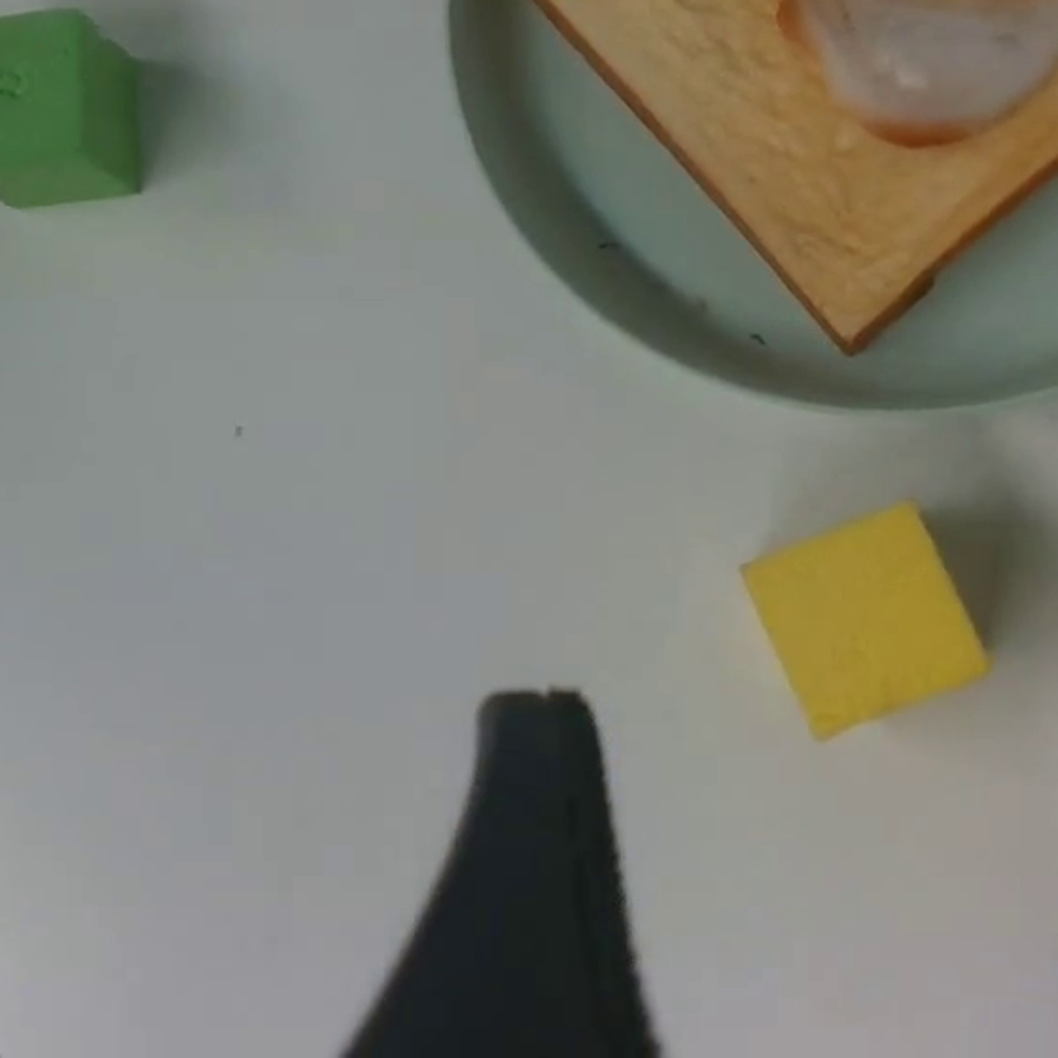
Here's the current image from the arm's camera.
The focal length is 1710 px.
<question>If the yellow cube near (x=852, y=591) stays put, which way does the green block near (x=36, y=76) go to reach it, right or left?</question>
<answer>right</answer>
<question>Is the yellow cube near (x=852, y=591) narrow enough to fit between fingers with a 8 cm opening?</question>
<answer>Yes</answer>
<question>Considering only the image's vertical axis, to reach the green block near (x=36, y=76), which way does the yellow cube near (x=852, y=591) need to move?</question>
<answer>up</answer>
